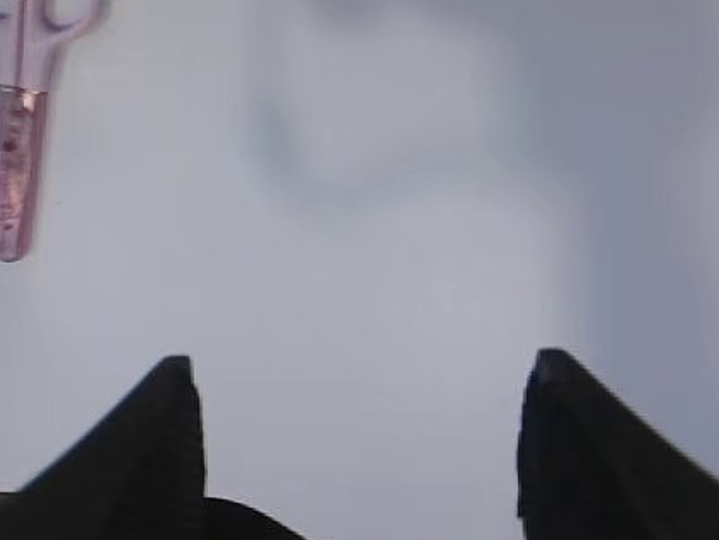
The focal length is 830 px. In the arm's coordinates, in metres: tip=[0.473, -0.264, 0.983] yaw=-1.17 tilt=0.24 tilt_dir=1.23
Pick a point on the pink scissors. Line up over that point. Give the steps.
Pink scissors: pixel (26, 79)
Where the gripper would land: (438, 138)
Offset right in the image ~ -0.152 m
Offset up in the image ~ 0.019 m
Image right, in the arm's axes = (cos(yaw), sin(yaw)) = (cos(-1.17), sin(-1.17)) = (0.390, -0.921)
Image up, in the arm's axes = (-sin(yaw), cos(yaw)) = (0.921, 0.390)
Move = offset right * image right + offset up * image up = -0.152 * (0.390, -0.921) + 0.019 * (0.921, 0.390) = (-0.042, 0.147) m
Target = tip + move = (0.473, -0.264) + (-0.042, 0.147) = (0.431, -0.117) m
Length of the move = sqrt((-0.042)**2 + 0.147**2) = 0.153 m
Lined up before moving (within 0.02 m)? 0.153 >= 0.02, so no
